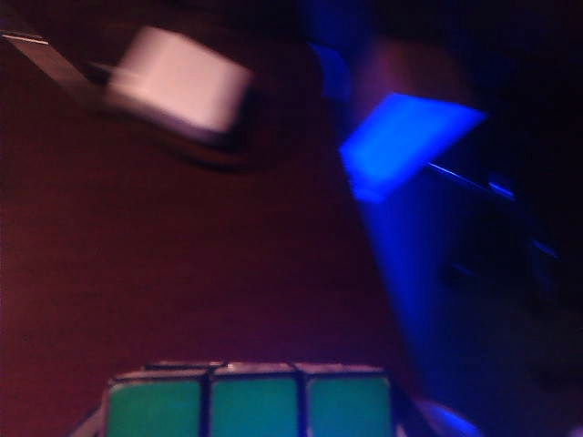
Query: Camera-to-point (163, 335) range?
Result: About 0.288 metres
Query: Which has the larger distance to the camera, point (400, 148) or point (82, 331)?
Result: Point (400, 148)
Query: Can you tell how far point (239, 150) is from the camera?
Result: About 0.376 metres
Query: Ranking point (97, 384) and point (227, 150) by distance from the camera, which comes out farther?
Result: Point (227, 150)
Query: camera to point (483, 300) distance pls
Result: About 1.451 metres
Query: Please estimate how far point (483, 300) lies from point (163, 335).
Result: About 1.391 metres
